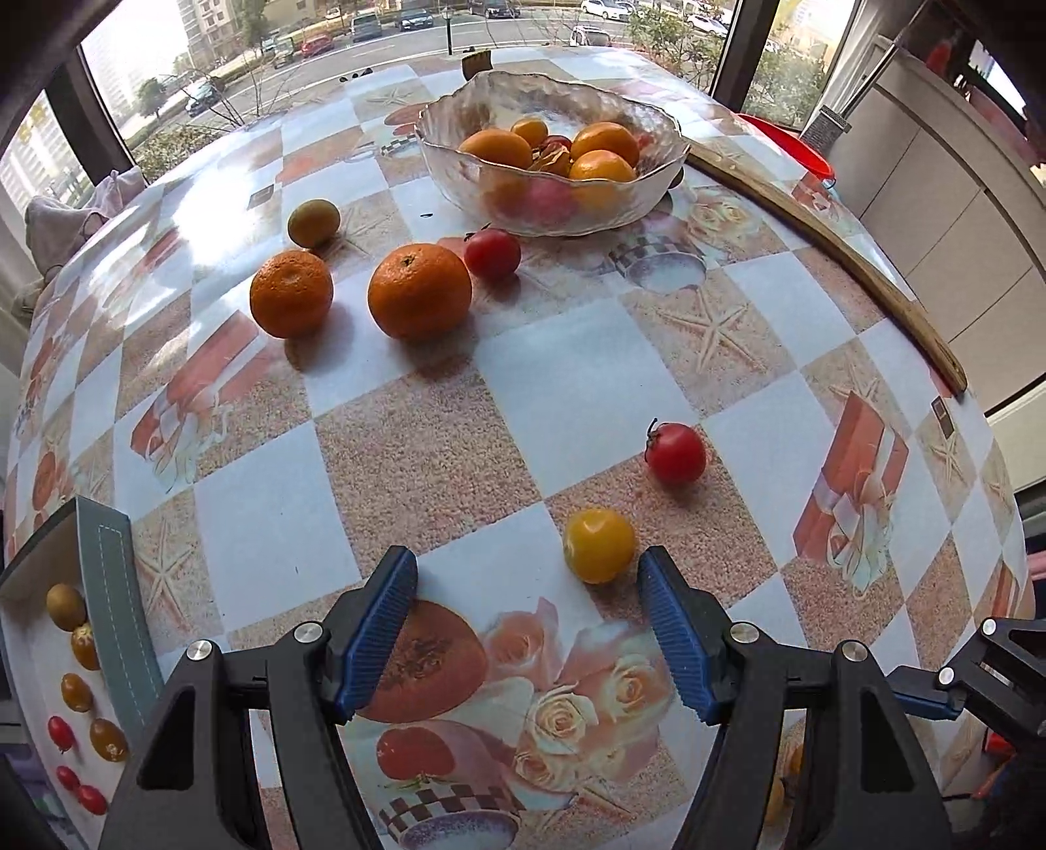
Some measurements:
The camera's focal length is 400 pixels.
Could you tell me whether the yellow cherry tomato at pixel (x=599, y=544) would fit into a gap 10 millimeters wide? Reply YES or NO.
NO
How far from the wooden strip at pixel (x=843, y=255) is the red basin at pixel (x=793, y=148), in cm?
113.3 centimeters
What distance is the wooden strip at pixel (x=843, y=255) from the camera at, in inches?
6.9 inches
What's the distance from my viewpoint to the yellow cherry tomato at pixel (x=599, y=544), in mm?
111 millimeters
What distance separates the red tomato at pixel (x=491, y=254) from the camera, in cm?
14.6 centimeters
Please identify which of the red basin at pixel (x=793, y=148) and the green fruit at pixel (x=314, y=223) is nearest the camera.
The green fruit
